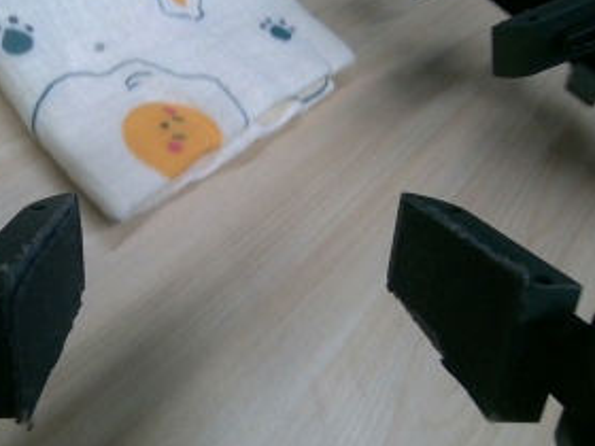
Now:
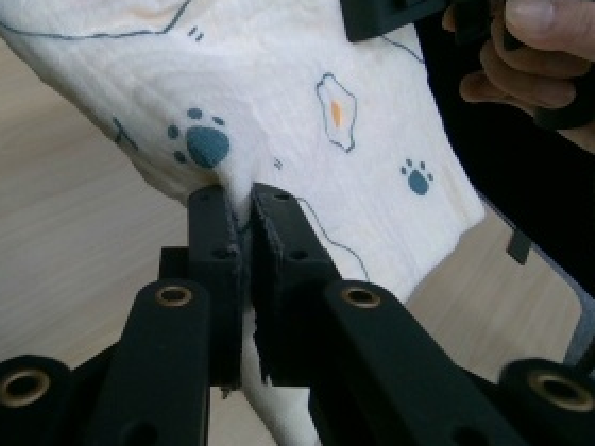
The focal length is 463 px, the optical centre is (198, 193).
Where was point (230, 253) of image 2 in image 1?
on the gripper
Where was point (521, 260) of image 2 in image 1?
[589, 100]
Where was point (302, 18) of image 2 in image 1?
out of view
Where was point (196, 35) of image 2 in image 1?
moved
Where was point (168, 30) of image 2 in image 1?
moved
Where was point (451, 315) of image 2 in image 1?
[491, 162]
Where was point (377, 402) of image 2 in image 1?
on the gripper
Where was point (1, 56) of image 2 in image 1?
out of view
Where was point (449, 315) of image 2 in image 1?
[488, 162]
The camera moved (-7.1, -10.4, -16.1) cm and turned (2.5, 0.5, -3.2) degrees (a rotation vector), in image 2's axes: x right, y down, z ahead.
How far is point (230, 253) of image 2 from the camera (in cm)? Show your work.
In image 1: it moves with the camera, so can't triangulate
Estimated depth ≈ 8.2 cm
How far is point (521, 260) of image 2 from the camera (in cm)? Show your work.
In image 1: (589, 100)
Lens distortion: small
Without the rotation = (589, 100) rotated by (-2.5, -0.5, 3.2) degrees = (583, 143)
Shift in y = 143 - 260 = -117 px
Pixels from centre = 143 - 193 = -50 px
Depth = (focal length × move down - pixels from centre × move ahead) / shift = (463 × (-10.4) - (-50) × (-16.1)) / (-117) = (-4815.2 - 805) / (-117) = -5620.2 / (-117) = 48.0 cm
